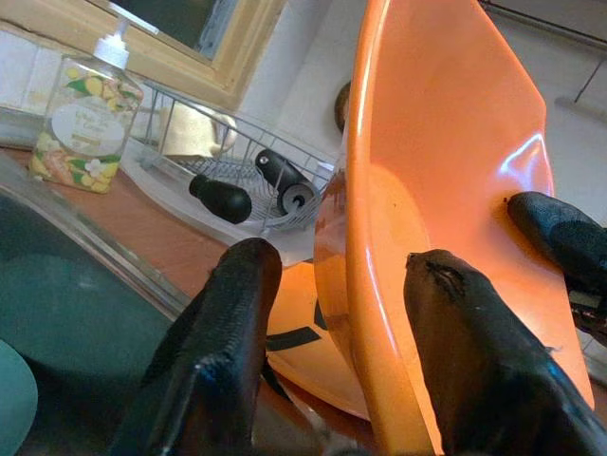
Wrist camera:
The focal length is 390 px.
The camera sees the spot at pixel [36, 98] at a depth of 44 cm.
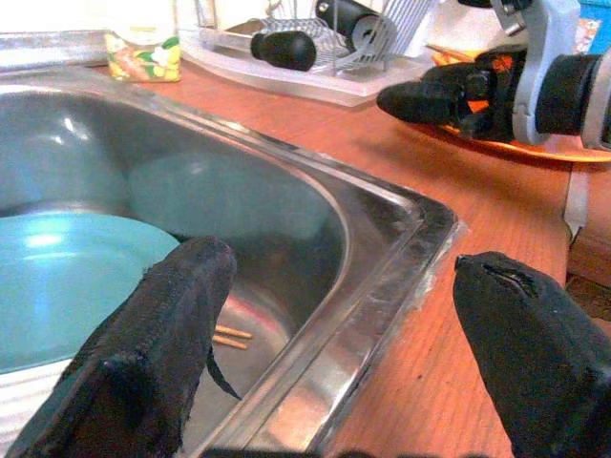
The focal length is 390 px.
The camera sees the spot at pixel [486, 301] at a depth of 9 cm.
